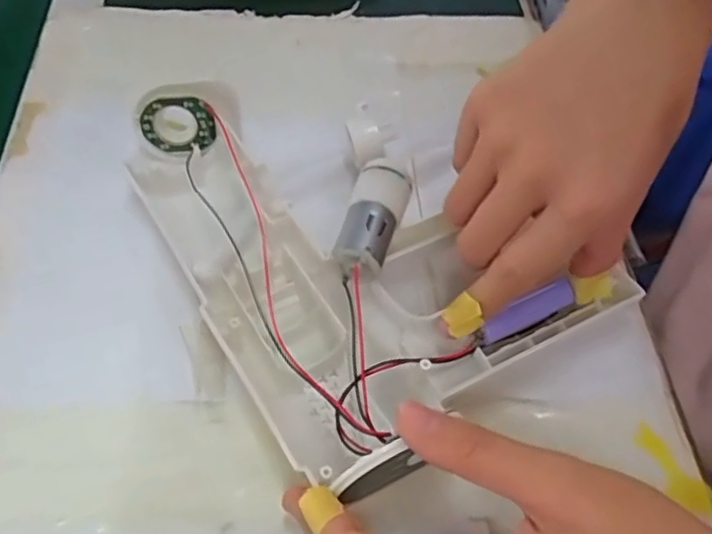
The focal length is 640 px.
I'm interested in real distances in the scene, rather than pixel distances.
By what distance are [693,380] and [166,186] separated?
30.9 cm

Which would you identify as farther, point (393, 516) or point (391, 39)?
point (391, 39)

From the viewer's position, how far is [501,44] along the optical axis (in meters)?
0.442

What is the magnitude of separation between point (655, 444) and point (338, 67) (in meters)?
0.295

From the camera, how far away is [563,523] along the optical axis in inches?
7.78

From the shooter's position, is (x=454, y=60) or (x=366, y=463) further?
(x=454, y=60)

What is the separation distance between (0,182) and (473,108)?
0.852 feet

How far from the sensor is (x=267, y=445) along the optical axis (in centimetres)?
27.7

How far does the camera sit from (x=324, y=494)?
0.223 meters

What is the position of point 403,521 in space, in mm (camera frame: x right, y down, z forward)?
(20, 104, 263)

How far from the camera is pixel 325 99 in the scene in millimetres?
417

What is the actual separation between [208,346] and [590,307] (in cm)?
18.0

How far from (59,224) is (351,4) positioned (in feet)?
0.824

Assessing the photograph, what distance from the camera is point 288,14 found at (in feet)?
1.460

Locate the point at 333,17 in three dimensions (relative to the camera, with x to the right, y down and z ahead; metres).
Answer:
(-0.016, -0.175, 0.448)

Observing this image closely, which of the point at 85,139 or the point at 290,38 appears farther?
the point at 290,38

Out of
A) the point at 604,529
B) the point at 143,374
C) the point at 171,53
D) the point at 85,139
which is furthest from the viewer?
the point at 171,53

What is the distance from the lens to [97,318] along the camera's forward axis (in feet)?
1.003

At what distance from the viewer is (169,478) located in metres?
0.267

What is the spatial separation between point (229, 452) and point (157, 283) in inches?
3.67

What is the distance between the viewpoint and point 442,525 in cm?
26.4

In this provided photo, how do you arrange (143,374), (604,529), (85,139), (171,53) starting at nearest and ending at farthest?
(604,529)
(143,374)
(85,139)
(171,53)

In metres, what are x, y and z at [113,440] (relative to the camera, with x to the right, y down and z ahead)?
(-0.103, 0.074, 0.274)
